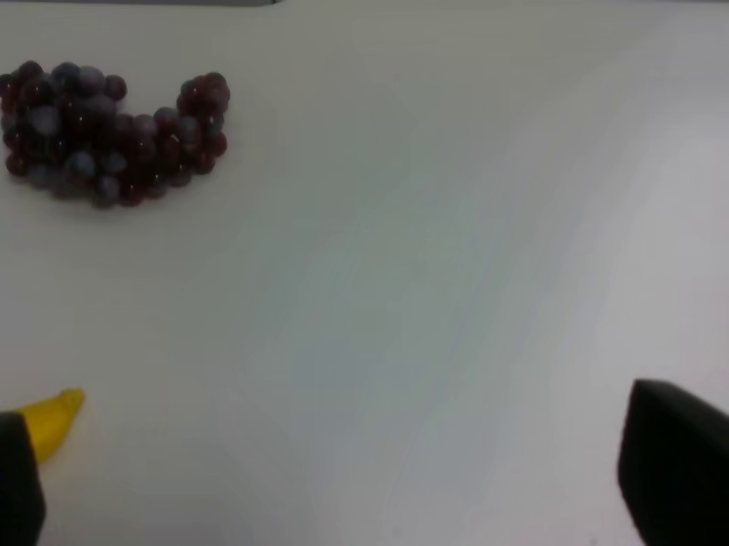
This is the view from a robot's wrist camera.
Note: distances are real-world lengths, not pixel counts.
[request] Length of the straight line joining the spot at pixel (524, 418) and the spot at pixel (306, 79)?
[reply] 0.321 metres
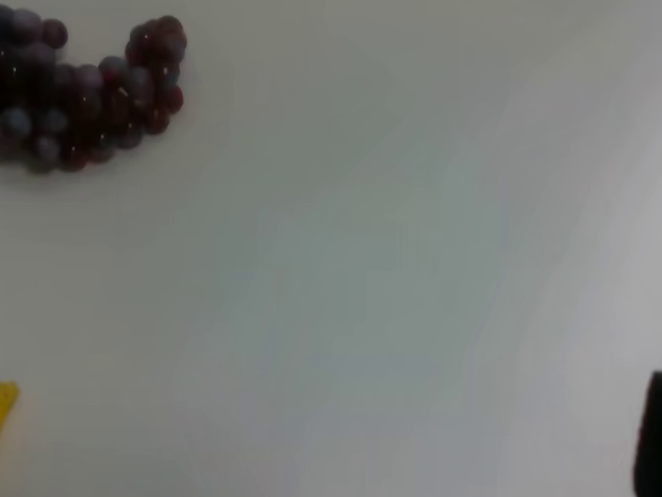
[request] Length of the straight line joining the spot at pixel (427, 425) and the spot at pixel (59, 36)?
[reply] 0.333 metres
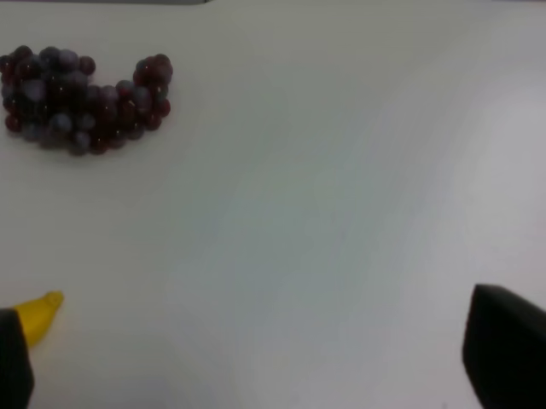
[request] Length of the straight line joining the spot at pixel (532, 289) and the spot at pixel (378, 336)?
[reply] 0.124 metres
